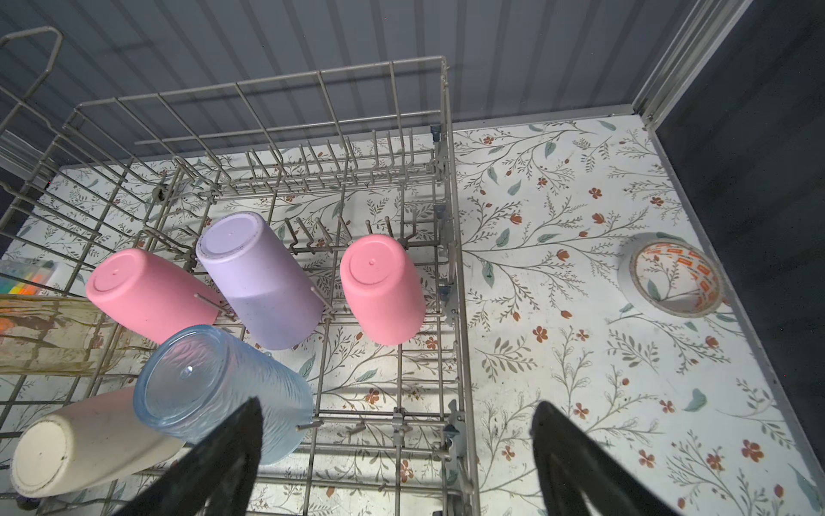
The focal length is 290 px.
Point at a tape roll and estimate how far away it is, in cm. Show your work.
Pixel: (668, 276)
Endpoints: (650, 318), (692, 246)
Apparent span = √((692 - 650)² + (318 - 246)²) = 83 px
True span ≈ 9.5 cm
Depth = focal length × true span / apparent span = 290 × 9.5 / 83 = 33.2 cm
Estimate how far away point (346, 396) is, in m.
0.34
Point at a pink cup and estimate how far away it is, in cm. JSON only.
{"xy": [379, 274], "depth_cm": 24.3}
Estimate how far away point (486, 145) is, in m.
0.47
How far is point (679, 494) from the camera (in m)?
0.27
